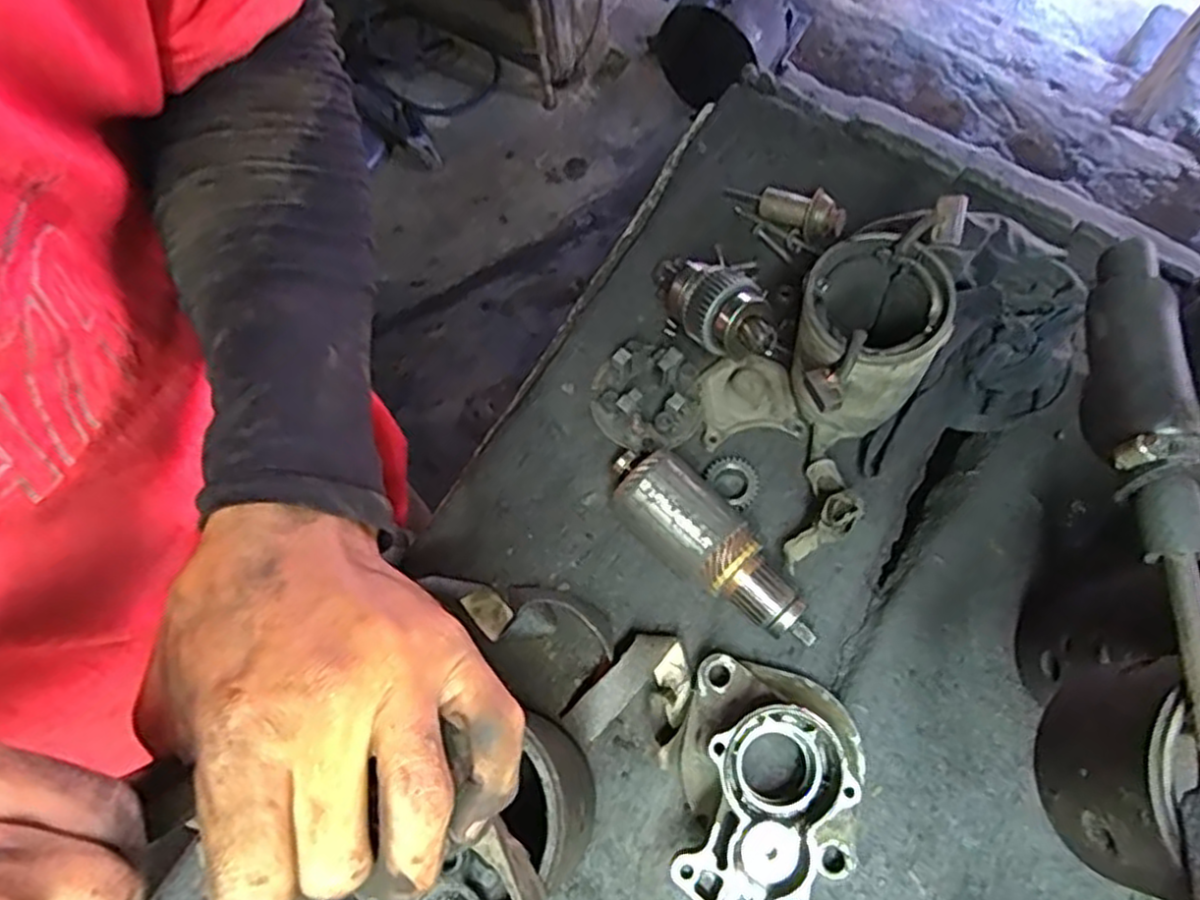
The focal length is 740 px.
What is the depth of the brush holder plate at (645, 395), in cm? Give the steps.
Opposite edges: (589, 404), (700, 404)
Actual span ≈ 7.5 cm
Span in the image = 700 - 589 = 111 px
Distance from the camera = focal length × actual span / span in the image = 740 × 7.5 / 111 = 50.0 cm
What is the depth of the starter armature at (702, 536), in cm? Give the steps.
Opposite edges: (616, 459), (815, 642)
Actual span ≈ 16.9 cm
Span in the image = √((815 - 616)² + (642 - 459)²) = 270 px
Distance from the camera = focal length × actual span / span in the image = 740 × 16.9 / 270 = 46.3 cm
